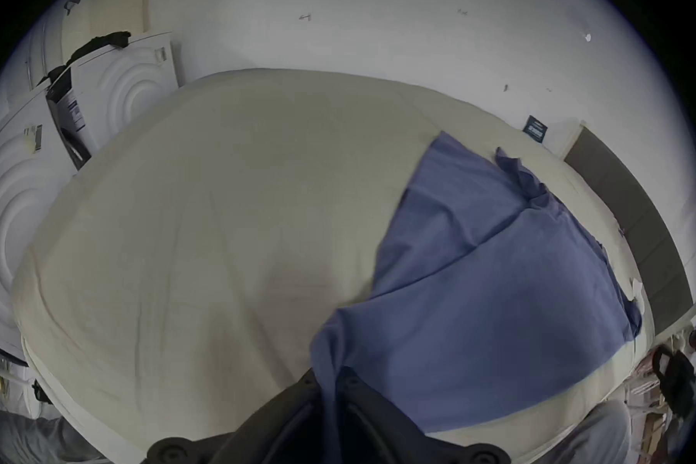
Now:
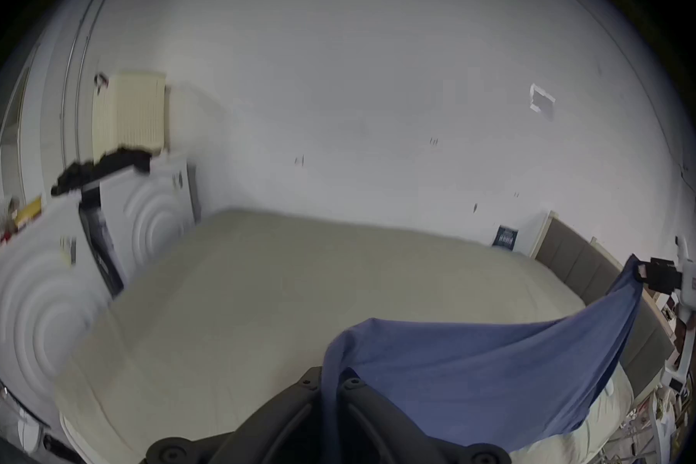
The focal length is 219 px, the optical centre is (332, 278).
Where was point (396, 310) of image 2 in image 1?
[437, 126]
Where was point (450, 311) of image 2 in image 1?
[497, 148]
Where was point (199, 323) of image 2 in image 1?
[173, 137]
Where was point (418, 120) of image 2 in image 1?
out of view
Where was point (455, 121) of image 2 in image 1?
out of view
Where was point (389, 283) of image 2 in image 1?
[422, 109]
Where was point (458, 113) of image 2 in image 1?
out of view
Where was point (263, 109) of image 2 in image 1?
out of view
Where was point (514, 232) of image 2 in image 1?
[544, 127]
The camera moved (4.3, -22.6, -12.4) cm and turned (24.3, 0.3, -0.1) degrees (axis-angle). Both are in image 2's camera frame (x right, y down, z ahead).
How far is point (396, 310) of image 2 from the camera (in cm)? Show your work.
Same point in image 1: (437, 126)
Lens distortion: too large to triangulate
Depth: about 56.8 cm
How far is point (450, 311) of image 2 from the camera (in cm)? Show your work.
Same point in image 1: (497, 148)
Lens distortion: too large to triangulate
Depth: about 57.9 cm
